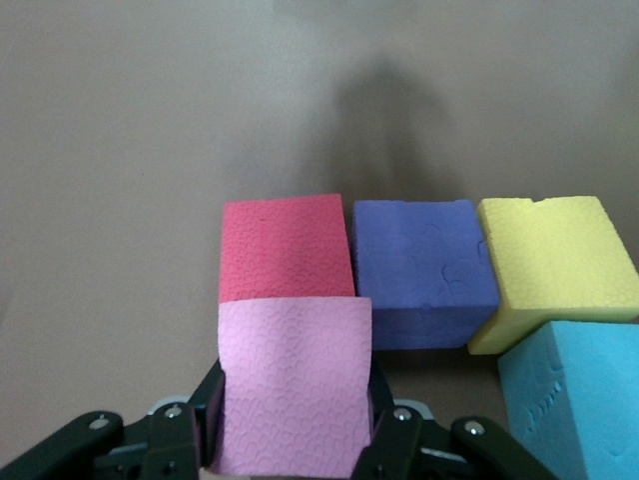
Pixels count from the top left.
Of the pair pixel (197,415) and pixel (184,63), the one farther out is pixel (184,63).
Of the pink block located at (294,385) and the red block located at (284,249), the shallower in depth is the pink block.
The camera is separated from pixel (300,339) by 14.1 centimeters.
